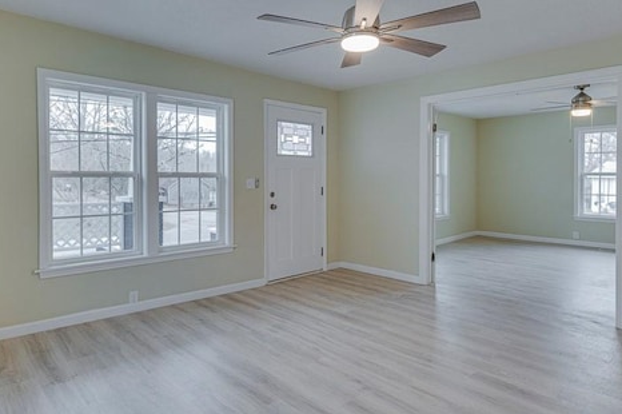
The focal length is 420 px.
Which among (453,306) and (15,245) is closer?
(15,245)

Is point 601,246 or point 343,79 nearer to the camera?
point 343,79

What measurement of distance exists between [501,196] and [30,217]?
8810 mm

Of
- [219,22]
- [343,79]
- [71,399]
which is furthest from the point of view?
[343,79]

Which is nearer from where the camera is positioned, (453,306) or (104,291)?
(104,291)

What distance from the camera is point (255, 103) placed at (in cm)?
493

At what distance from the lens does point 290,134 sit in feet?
17.8

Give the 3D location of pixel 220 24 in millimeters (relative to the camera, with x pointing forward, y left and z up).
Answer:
(3400, 754, 1510)

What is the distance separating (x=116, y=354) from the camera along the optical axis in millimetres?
2921

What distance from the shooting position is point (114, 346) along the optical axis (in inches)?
120

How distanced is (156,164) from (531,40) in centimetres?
371

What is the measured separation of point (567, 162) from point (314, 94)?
5.60m

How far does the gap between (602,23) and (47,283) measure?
505cm

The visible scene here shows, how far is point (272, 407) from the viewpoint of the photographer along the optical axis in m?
2.34

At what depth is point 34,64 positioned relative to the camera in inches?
126

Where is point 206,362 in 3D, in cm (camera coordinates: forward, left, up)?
(287, 75, -110)

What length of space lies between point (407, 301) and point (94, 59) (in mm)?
3884

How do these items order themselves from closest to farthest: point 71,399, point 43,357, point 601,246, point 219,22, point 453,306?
1. point 71,399
2. point 43,357
3. point 219,22
4. point 453,306
5. point 601,246

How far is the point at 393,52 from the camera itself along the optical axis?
426 cm

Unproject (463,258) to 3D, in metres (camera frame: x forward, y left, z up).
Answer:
(7.10, -2.47, -0.85)

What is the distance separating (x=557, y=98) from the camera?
23.4 ft

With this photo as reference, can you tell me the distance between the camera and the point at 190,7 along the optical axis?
3.04 metres

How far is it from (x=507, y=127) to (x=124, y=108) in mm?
7921
